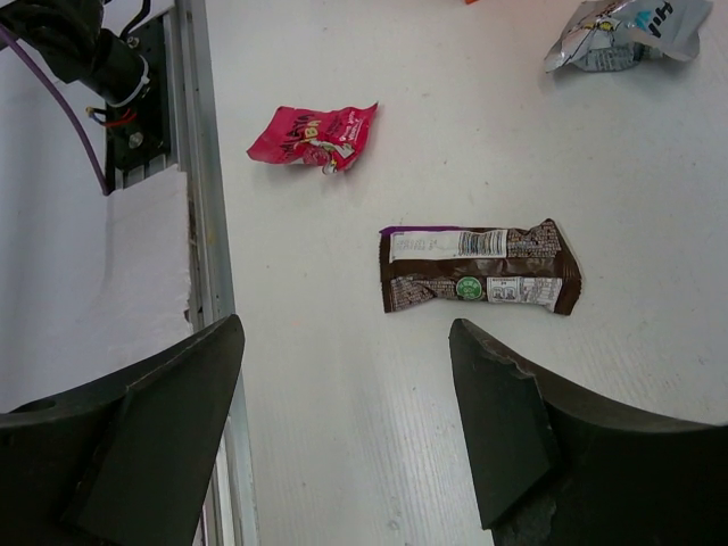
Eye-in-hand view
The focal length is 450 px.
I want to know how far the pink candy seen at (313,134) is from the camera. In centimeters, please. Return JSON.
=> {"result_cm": 38.4}
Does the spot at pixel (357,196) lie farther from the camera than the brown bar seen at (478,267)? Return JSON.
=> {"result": true}
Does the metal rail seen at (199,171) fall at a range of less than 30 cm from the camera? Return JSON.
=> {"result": false}
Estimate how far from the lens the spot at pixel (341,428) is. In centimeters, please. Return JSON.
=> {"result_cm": 31.2}
